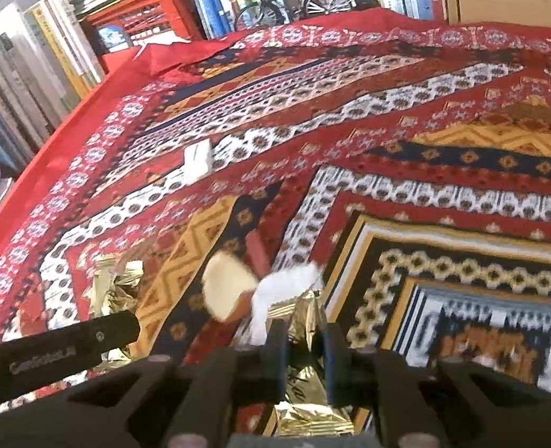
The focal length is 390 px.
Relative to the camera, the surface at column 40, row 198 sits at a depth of 44 cm.
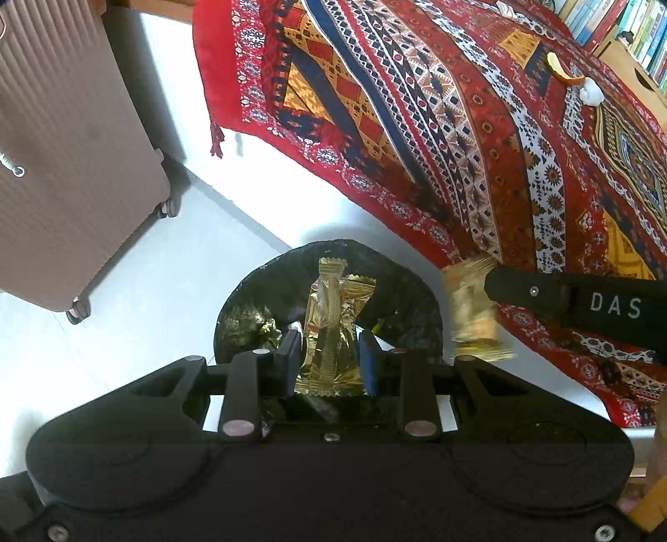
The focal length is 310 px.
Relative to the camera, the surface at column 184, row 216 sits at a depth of 82 cm.
